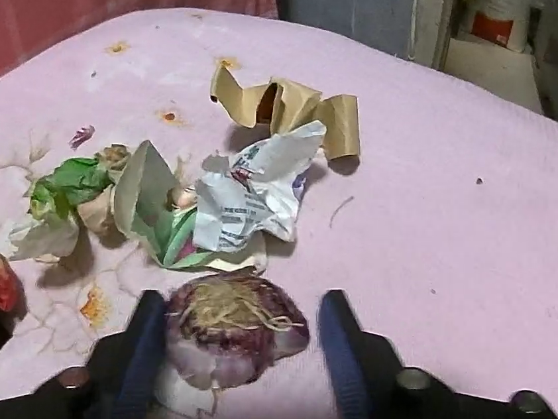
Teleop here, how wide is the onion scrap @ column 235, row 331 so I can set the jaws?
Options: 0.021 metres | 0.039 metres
0.039 metres
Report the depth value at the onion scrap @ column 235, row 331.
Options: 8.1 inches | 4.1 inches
4.1 inches
